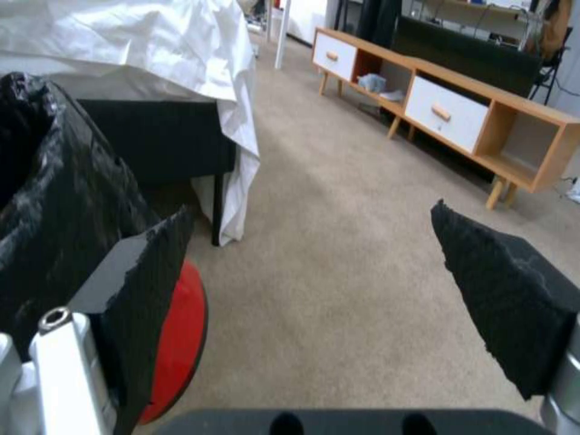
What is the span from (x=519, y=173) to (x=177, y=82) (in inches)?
61.31

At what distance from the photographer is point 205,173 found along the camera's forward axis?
2.464ft

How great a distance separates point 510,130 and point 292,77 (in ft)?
5.596

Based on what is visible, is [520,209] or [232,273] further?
[520,209]

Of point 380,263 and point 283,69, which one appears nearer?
point 380,263

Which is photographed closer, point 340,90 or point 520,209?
point 520,209

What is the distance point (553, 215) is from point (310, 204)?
1395 mm

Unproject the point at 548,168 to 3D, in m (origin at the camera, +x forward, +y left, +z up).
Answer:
(1.262, -1.116, 0.165)

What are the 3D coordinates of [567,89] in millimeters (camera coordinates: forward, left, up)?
(3171, -3005, 1053)

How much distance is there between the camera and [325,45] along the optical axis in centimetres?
225.6

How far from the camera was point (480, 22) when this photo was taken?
8.374 feet

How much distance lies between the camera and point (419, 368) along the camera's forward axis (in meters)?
0.710

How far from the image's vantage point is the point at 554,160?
1.256 meters

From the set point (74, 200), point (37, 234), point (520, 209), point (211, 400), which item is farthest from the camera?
point (520, 209)

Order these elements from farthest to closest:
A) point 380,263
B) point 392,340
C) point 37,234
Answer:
1. point 380,263
2. point 392,340
3. point 37,234

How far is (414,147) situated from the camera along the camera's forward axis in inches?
74.78

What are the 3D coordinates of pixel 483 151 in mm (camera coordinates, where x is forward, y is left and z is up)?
(1511, -999, 260)

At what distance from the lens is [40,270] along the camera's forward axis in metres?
0.192

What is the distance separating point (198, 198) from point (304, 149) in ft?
2.237

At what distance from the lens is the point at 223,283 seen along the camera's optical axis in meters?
0.780

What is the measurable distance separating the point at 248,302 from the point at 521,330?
0.709 metres

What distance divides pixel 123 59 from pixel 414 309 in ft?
2.809

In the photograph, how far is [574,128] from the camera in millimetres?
1229
